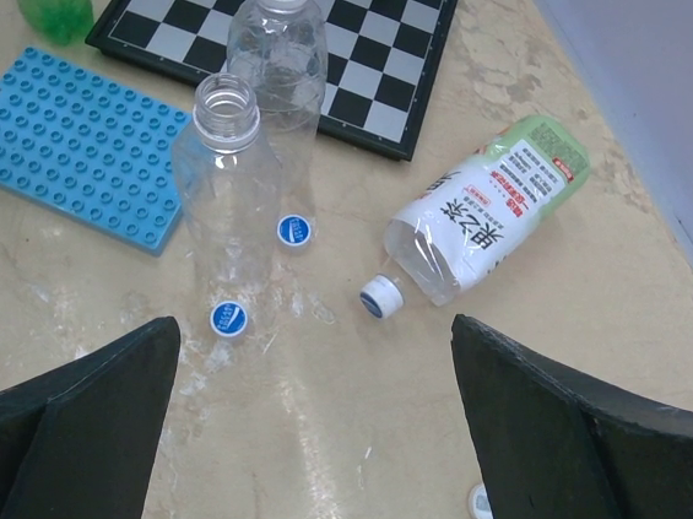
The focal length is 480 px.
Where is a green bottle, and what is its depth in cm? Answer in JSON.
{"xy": [54, 1], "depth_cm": 40.8}
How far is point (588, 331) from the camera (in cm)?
43.4
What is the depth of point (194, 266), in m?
0.399
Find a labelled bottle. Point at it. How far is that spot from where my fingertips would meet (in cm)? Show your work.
Where the fingertips would meet: at (314, 328), depth ≈ 14.9 cm
Labelled bottle: at (449, 238), depth ≈ 36.2 cm
Ahead = object depth - fingertip depth = 36.2 - 14.9 = 21.3 cm
Right of the fingertips ≈ 9.9 cm
Down from the fingertips ≈ -4.1 cm
Total distance = sqrt(ahead^2 + right^2 + down^2) = sqrt(21.3^2 + 9.9^2 + (-4.1)^2) = 23.8 cm
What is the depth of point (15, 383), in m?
0.350
